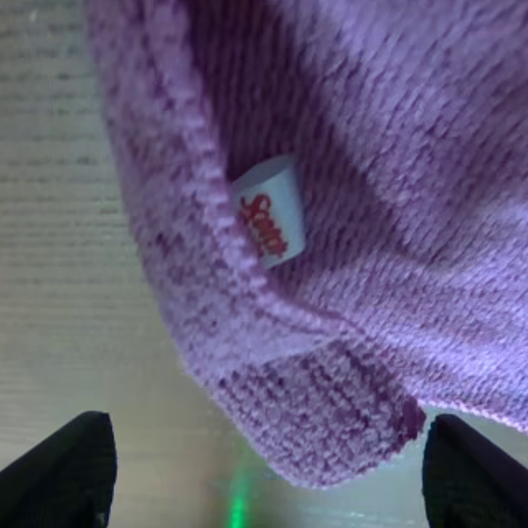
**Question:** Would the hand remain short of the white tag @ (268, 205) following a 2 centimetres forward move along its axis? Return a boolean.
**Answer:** false

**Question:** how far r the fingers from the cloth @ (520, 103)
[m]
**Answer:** 0.068 metres

